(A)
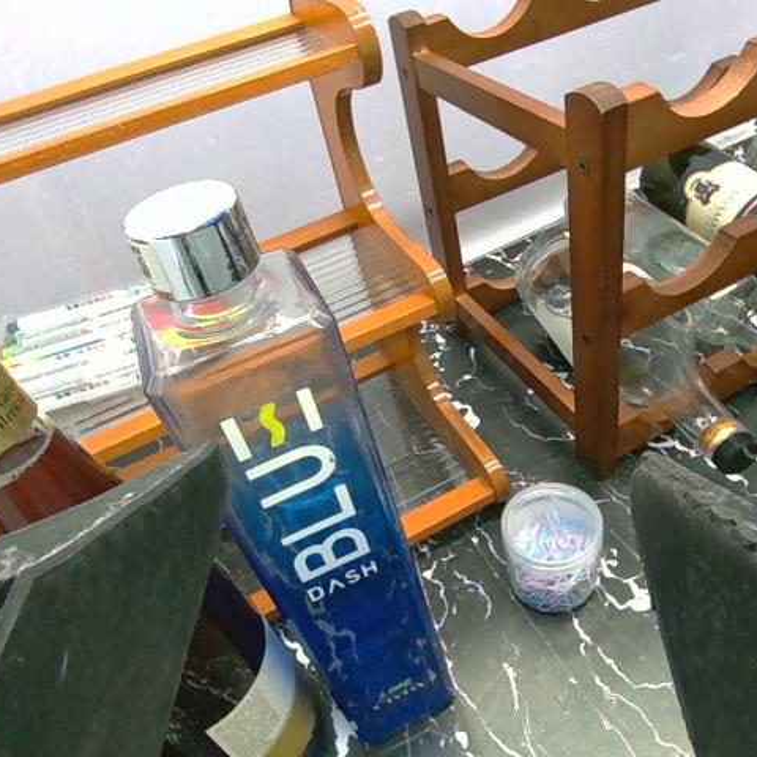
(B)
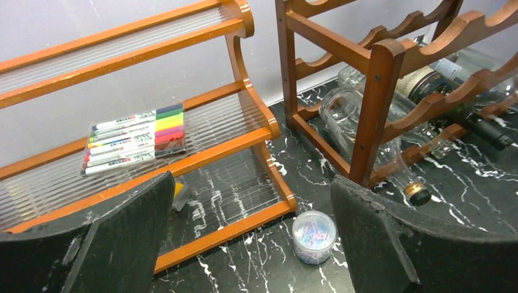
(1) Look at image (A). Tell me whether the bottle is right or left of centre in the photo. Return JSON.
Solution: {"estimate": "left"}
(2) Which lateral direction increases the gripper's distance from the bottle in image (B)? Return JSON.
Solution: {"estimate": "left"}
